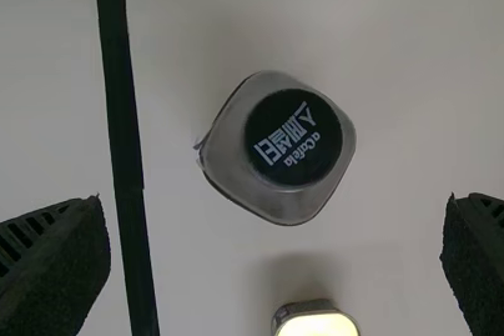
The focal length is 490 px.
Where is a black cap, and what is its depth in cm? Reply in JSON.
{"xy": [292, 129], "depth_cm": 18.8}
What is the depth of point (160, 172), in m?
0.338
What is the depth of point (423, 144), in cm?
36.9
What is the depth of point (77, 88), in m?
0.330
